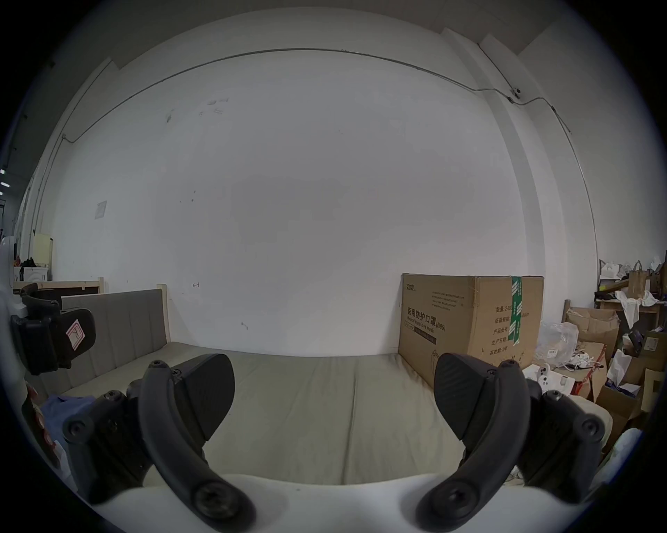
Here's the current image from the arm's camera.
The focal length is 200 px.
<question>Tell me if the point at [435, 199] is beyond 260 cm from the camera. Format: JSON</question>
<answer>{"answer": false}</answer>
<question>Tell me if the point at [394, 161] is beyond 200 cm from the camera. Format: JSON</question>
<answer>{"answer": false}</answer>
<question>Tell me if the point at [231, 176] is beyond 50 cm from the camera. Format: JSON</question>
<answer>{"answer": true}</answer>
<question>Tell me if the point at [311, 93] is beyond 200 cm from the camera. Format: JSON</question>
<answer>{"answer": false}</answer>
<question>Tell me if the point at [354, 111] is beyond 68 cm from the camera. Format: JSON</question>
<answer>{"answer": true}</answer>
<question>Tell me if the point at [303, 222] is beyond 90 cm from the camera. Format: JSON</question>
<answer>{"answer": true}</answer>
